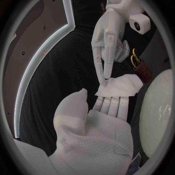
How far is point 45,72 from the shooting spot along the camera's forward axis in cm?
71.7

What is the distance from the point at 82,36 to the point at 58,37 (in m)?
0.61

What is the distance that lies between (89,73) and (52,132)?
2.719 ft

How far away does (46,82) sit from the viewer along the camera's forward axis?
667 mm

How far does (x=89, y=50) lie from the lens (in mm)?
730

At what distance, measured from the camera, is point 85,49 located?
74.3cm

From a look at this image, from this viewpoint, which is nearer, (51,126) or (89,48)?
(51,126)

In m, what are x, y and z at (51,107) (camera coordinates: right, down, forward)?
(-0.515, 0.229, 0.566)

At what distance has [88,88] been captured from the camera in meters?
0.59

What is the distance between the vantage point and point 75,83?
2.039 ft

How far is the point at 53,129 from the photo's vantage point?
49.0cm

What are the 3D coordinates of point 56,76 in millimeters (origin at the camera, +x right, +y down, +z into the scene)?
(-495, -137, 673)

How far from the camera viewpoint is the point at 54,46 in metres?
0.87

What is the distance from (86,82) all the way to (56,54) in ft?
2.69

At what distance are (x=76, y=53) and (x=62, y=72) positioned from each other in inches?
12.85

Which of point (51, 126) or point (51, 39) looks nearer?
point (51, 126)

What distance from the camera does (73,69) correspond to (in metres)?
0.67

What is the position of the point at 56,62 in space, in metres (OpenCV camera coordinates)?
(-0.560, -0.355, 0.739)

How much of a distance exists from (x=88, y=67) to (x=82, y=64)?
8.7 cm

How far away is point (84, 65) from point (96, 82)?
10.08 inches
